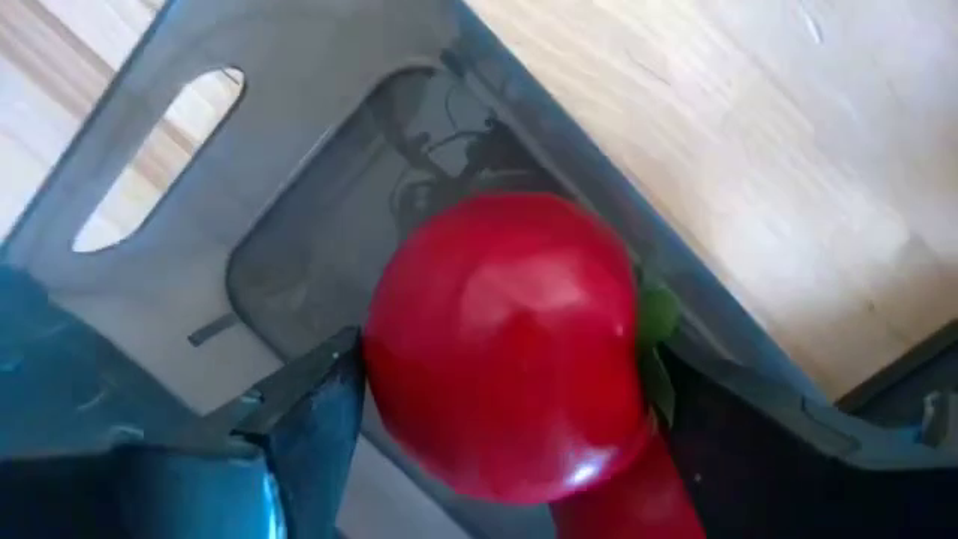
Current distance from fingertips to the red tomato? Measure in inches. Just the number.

0.9

